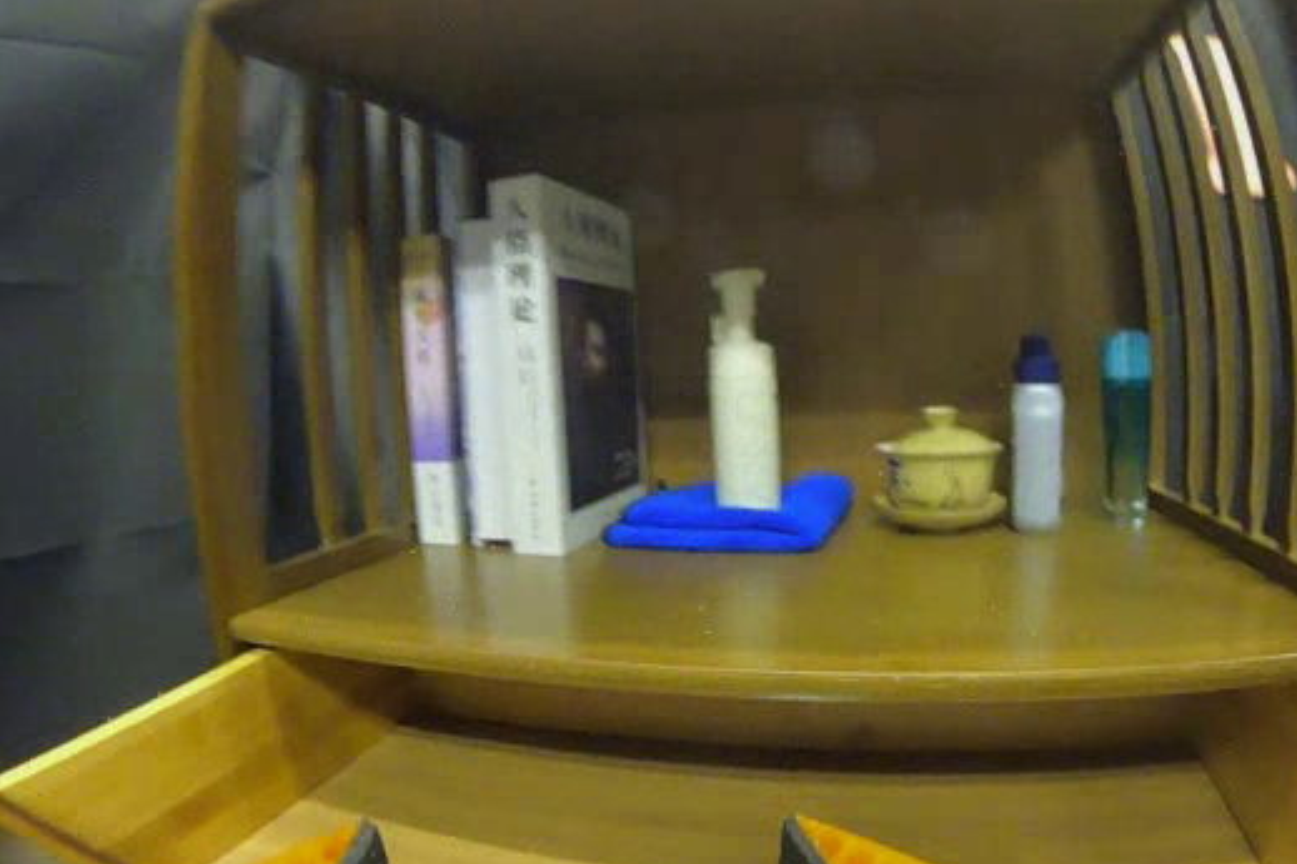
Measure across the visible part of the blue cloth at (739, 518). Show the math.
Actual span ~ 15.1 cm
Opposite edges: (606, 531), (848, 508)
Span in the image = sqrt((848 - 606)**2 + (531 - 508)**2) = 243 px
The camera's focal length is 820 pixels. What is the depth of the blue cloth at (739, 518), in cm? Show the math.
Depth = focal length * actual span / span in the image = 820 * 15.1 / 243 = 51.0 cm
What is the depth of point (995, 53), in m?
0.42
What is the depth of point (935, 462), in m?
0.46
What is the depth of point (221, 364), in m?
0.38
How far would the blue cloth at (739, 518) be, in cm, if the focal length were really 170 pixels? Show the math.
Depth = focal length * actual span / span in the image = 170 * 15.1 / 243 = 10.6 cm
